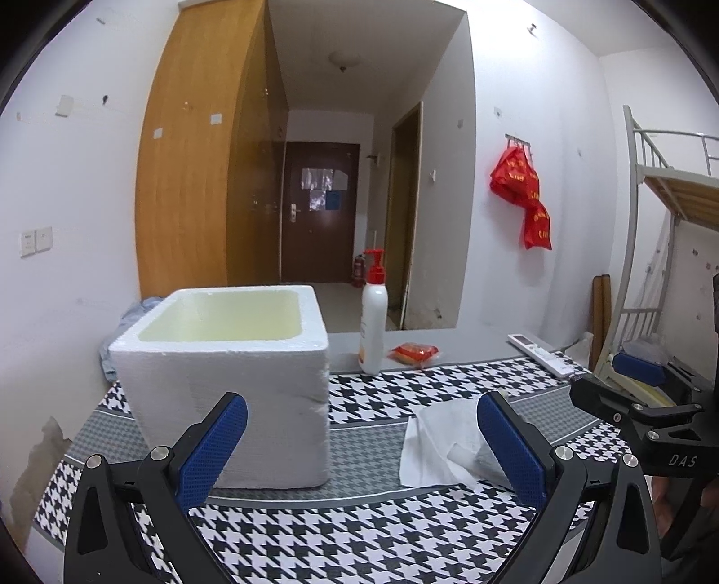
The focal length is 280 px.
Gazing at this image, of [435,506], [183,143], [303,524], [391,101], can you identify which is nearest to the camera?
[303,524]

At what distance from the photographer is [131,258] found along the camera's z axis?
1.10m

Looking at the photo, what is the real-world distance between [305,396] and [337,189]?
3.84m

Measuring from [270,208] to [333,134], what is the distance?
163.5cm

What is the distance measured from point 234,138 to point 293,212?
8.246 ft

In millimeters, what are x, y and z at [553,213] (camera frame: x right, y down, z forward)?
(1248, -646, 1402)

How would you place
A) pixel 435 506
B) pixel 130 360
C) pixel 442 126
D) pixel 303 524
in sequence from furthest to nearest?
pixel 442 126, pixel 435 506, pixel 303 524, pixel 130 360

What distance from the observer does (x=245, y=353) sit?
0.17 meters

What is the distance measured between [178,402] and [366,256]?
369.0cm

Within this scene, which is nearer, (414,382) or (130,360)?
(130,360)

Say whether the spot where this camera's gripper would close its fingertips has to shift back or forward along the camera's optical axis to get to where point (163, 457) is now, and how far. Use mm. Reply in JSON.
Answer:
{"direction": "back", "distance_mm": 71}

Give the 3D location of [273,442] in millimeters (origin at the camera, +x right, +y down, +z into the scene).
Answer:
(-73, 107, 202)

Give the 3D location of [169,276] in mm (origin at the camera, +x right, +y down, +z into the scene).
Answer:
(-1060, -195, 1249)

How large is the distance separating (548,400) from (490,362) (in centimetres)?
15.0

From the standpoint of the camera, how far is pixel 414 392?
40.8cm

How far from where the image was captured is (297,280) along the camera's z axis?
391.1cm

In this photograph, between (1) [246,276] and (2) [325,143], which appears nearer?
(1) [246,276]

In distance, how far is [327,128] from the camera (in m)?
3.25

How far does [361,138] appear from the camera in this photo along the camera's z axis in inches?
133.04

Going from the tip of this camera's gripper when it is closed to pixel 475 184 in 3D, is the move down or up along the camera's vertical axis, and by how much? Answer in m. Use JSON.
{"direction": "up", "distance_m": 0.714}

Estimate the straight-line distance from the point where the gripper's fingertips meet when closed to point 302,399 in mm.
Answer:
82

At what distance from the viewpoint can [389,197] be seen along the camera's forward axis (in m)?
2.69

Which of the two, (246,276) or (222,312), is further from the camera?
(246,276)

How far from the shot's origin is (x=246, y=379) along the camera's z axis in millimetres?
177

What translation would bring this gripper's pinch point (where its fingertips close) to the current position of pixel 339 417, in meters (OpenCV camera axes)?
(-0.030, 0.104, 0.215)

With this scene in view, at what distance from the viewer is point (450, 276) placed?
1.60 meters

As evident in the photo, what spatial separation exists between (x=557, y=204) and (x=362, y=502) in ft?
6.40
